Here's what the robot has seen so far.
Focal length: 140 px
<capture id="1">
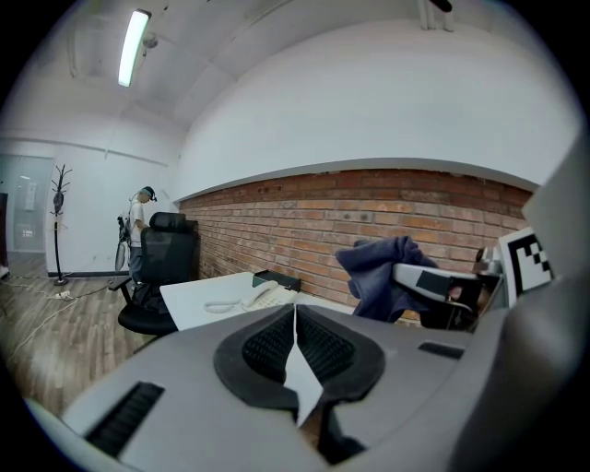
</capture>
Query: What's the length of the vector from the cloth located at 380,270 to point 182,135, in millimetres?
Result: 3870
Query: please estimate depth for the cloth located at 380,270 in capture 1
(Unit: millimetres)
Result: 165
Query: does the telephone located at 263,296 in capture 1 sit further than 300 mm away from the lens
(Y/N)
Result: Y
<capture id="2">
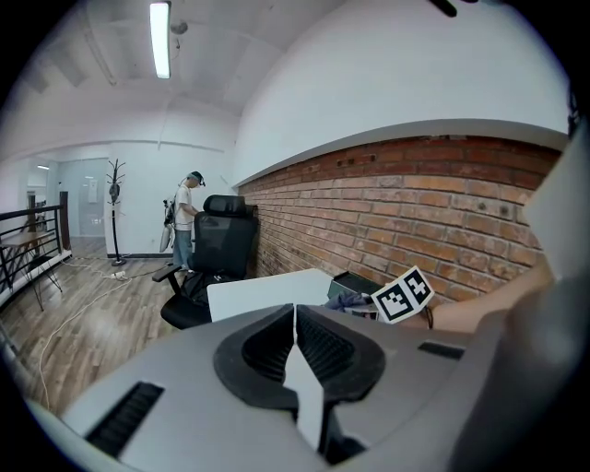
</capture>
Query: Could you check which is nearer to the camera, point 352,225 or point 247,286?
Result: point 247,286
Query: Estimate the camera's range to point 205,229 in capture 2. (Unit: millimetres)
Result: 1014
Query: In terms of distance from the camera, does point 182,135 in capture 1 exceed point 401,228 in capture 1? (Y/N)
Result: Y
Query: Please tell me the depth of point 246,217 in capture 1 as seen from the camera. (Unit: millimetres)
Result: 1076
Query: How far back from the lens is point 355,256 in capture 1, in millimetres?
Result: 186
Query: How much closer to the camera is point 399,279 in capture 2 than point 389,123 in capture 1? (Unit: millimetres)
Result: 239
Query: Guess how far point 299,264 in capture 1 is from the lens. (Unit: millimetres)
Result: 802
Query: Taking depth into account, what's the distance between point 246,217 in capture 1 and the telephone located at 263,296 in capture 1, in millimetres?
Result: 696
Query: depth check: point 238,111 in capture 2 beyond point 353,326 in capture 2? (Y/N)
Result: Y
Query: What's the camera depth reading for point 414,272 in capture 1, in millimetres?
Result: 130
